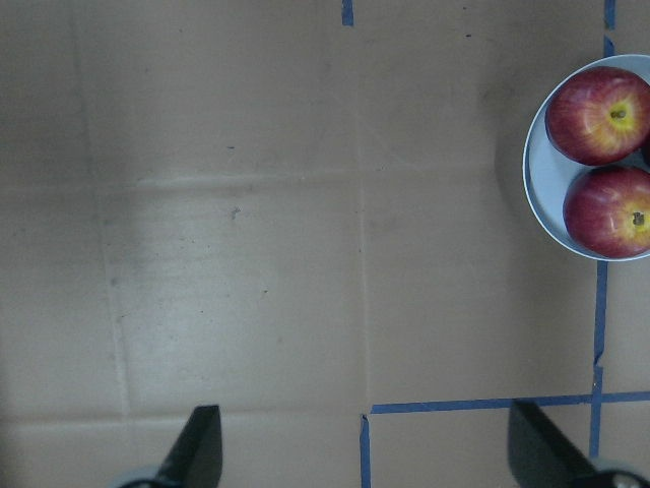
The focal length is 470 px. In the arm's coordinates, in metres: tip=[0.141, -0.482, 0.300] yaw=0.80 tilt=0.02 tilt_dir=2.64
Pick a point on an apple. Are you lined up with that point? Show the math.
Apple: pixel (596, 119)
Spot straight below the gripper: (343, 277)
Offset right in the image ≈ 0.198 m
Offset up in the image ≈ 0.134 m
Image right, in the arm's axes = (cos(yaw), sin(yaw)) = (cos(0.80), sin(0.80)) = (0.697, 0.717)
Image up, in the arm's axes = (-sin(yaw), cos(yaw)) = (-0.717, 0.697)
Move = offset right × image right + offset up × image up = 0.198 × (0.697, 0.717) + 0.134 × (-0.717, 0.697) = (0.042, 0.235) m
Goal = tip + move = (0.141, -0.482) + (0.042, 0.235) = (0.183, -0.247) m
Length of the move = √(0.042² + 0.235²) = 0.239 m
Lined up (within 0.02 m)? 0.239 ≥ 0.02, so no
